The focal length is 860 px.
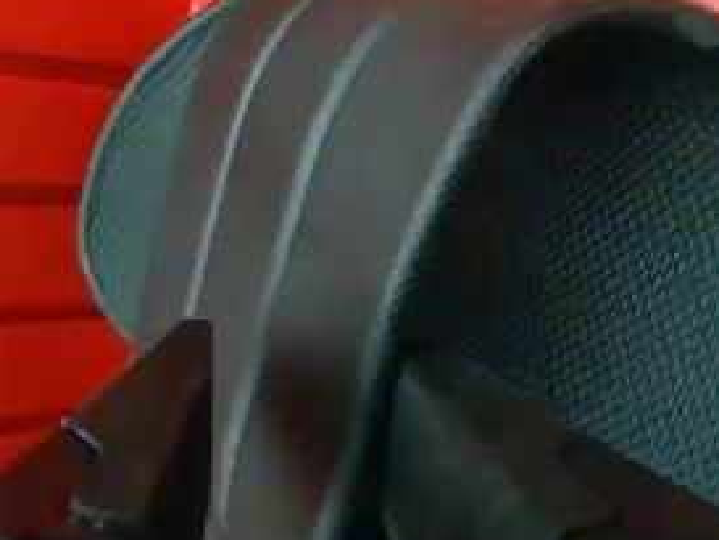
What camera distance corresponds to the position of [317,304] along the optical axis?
0.102 metres

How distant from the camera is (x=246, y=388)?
11.0cm

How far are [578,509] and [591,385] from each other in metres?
0.070

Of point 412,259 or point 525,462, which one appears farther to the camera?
point 412,259

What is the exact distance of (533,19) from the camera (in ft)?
0.311

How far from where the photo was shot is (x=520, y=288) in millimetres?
133

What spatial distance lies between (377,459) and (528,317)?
0.046 m

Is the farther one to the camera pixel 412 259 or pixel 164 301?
pixel 164 301

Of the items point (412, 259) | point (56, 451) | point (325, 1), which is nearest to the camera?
point (56, 451)

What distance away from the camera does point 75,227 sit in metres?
0.211

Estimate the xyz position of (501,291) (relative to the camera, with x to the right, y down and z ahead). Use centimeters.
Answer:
(2.0, 0.3, 13.3)

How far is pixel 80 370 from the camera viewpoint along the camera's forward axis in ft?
0.738

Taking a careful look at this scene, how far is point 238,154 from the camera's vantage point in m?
0.126

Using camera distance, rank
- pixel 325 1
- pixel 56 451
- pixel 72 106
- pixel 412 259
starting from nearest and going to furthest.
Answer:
pixel 56 451, pixel 412 259, pixel 325 1, pixel 72 106

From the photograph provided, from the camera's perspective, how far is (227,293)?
11.9 cm

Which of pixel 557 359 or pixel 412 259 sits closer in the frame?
pixel 412 259

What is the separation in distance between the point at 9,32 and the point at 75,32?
0.057 ft

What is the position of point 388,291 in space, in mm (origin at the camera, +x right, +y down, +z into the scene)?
(3, 2, 94)

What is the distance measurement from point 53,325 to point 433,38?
0.493ft

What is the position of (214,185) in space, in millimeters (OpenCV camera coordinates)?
(-23, -13, 131)

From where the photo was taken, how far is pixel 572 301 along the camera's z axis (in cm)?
13.3

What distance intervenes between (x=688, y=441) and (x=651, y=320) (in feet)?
0.058
